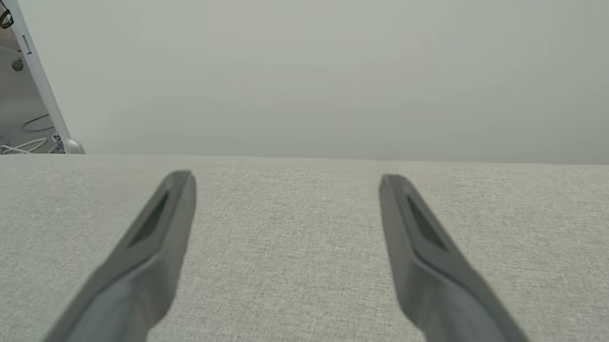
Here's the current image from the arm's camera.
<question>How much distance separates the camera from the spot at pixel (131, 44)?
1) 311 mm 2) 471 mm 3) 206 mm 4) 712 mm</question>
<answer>4</answer>
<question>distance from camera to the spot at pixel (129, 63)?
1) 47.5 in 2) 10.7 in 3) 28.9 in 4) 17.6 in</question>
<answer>3</answer>
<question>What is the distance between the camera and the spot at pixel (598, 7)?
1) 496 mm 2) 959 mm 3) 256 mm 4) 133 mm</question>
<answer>1</answer>
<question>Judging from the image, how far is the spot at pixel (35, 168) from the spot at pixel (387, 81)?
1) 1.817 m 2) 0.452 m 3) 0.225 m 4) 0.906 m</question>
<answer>2</answer>
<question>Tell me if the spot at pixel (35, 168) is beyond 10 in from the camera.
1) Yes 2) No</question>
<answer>1</answer>
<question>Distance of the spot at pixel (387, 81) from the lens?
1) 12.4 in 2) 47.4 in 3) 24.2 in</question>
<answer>3</answer>
